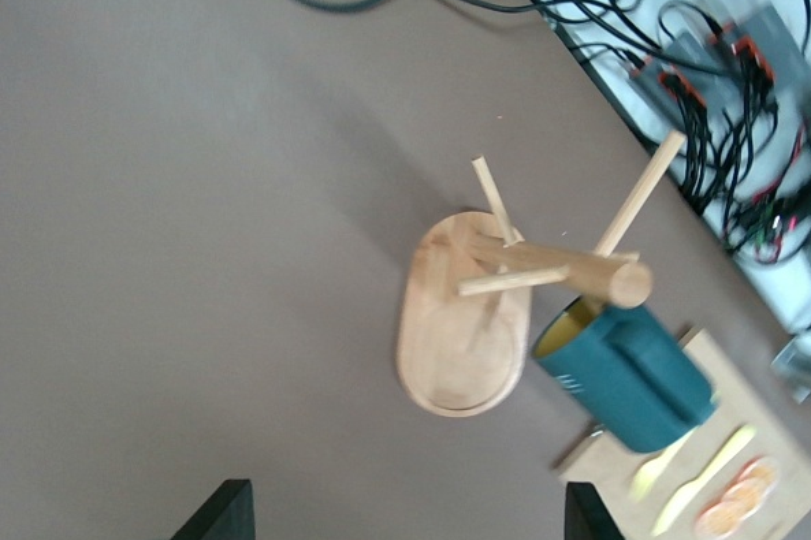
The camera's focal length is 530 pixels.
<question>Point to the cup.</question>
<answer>x=627, y=379</answer>
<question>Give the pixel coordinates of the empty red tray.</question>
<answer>The camera can't see the empty red tray from here.</answer>
